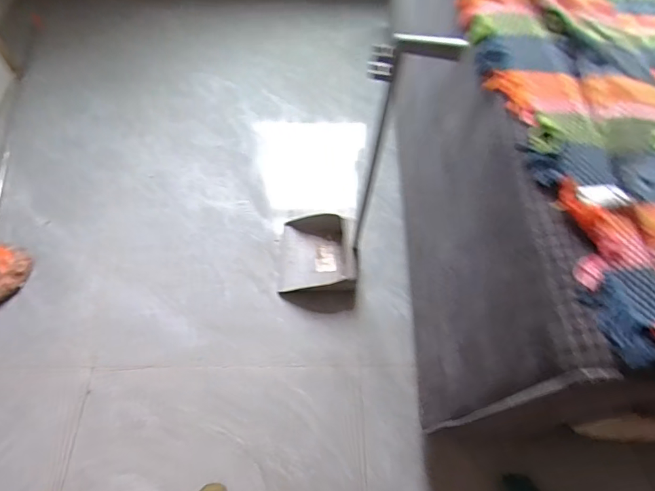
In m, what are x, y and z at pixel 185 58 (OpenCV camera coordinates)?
(-0.615, -0.807, 1.817)

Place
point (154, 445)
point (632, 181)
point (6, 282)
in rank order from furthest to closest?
point (6, 282), point (154, 445), point (632, 181)

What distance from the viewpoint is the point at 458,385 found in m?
0.81

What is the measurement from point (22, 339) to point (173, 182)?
663mm

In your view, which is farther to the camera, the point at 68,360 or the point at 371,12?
the point at 371,12

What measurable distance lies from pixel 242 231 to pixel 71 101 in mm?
918

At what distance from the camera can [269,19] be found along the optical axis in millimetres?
1956

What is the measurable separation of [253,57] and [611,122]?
1556 mm

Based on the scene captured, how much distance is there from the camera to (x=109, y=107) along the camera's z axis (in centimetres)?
165.9

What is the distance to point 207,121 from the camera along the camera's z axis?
166.2 centimetres

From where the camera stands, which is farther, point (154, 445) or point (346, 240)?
point (346, 240)

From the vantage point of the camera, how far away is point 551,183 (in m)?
0.59

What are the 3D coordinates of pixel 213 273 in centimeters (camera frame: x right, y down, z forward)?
(-36.2, 8.8, 133.3)

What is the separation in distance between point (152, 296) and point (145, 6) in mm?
1442

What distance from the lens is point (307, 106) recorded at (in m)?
1.72

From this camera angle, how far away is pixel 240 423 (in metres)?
1.13

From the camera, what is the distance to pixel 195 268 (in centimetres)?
134.0

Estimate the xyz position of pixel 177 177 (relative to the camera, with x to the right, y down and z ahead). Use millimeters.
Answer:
(-539, -244, 1517)

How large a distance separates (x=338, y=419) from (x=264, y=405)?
20.6 centimetres

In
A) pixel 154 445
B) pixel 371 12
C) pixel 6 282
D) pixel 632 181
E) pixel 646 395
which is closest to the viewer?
pixel 632 181

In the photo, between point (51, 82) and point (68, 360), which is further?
point (51, 82)

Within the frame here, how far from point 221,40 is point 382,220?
1.16 meters

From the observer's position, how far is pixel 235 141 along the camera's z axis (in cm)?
163.1
